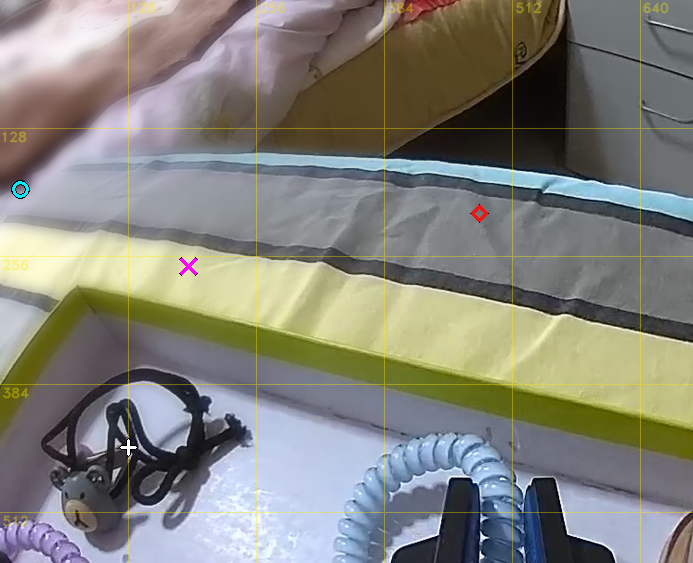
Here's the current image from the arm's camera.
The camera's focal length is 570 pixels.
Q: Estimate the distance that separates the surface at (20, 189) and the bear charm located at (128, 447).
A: I get 0.462 m.
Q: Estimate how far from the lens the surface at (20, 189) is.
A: 0.510 m, roughly.
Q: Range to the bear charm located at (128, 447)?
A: Roughly 0.163 m.
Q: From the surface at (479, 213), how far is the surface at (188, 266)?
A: I get 0.124 m.
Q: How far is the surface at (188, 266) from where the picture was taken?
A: Its depth is about 0.243 m.
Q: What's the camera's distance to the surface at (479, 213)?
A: It's roughly 0.219 m from the lens.
